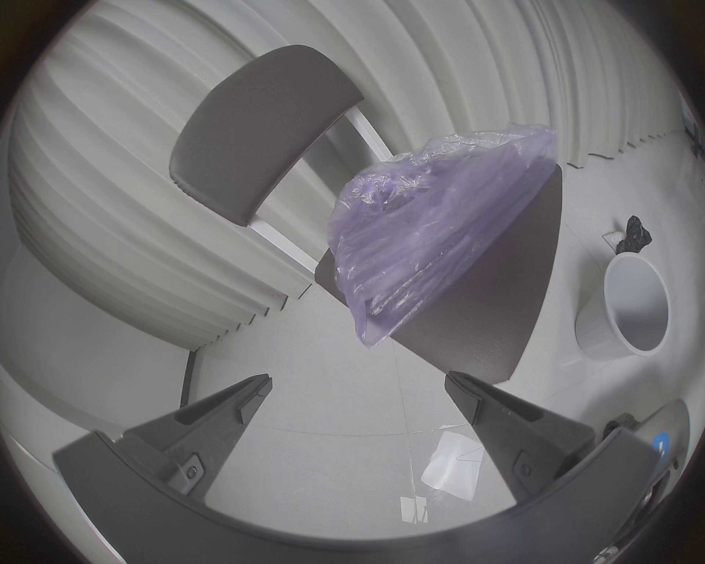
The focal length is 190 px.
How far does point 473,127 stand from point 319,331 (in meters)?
1.05

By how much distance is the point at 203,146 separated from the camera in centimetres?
21.4

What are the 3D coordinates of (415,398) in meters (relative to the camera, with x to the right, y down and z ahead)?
(0.207, 0.381, 0.548)

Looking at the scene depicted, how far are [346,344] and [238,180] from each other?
27.84 inches

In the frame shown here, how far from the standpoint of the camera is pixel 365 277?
0.23 meters

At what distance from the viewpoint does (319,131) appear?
1.012 feet

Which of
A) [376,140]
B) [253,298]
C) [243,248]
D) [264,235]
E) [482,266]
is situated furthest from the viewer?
[253,298]

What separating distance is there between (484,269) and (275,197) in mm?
639

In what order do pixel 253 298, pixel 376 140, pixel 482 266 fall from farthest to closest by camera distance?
pixel 253 298 → pixel 376 140 → pixel 482 266

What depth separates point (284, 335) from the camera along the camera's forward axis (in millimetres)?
1055

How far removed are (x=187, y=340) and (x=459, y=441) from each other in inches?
93.70

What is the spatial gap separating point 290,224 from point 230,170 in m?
0.46

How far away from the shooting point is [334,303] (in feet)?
3.12

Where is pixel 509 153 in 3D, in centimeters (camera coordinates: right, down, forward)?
(23.3, -19.2, 19.7)

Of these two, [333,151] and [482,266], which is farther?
[333,151]

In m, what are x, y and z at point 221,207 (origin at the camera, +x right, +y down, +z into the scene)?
(-0.220, -0.127, 0.269)

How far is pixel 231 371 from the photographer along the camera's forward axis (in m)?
1.22

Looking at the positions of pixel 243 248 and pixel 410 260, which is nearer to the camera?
pixel 410 260

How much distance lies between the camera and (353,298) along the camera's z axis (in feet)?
0.75

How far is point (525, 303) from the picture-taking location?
17.0cm

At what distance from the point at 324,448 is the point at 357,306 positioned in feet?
2.47

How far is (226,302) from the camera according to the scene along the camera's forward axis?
1.15 metres

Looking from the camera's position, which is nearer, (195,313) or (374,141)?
(374,141)
